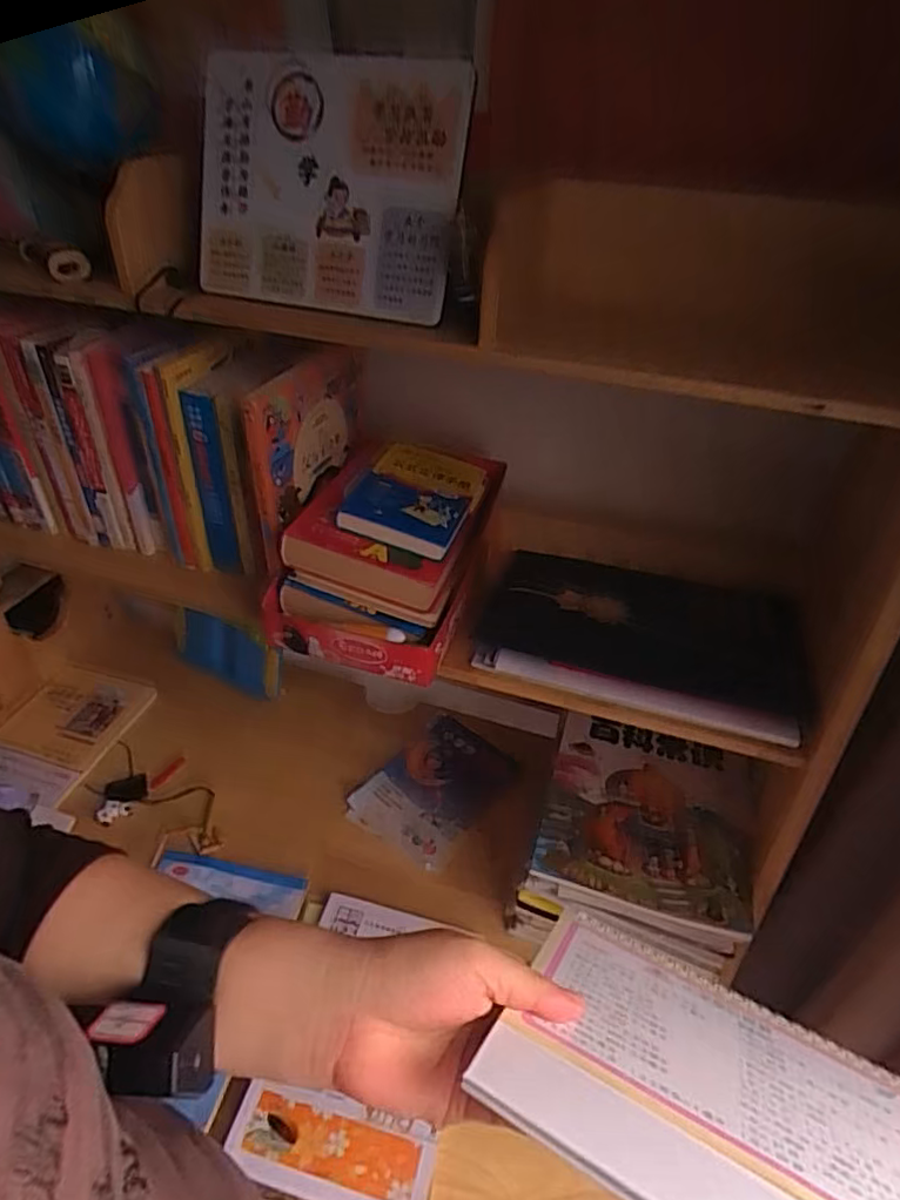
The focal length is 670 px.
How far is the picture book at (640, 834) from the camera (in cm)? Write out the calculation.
Edge pixels: (530, 858), (753, 917)
Actual span ≈ 25.0 cm
Span in the image = √((753 - 530)² + (917 - 858)²) = 231 px
Distance = focal length · actual span / span in the image = 670 · 25.0 / 231 = 72.5 cm
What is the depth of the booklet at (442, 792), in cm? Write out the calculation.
Edge pixels: (474, 731), (385, 841)
Actual span ≈ 19.6 cm
Span in the image = √((474 - 385)² + (841 - 731)²) = 141 px
Distance = focal length · actual span / span in the image = 670 · 19.6 / 141 = 93.1 cm
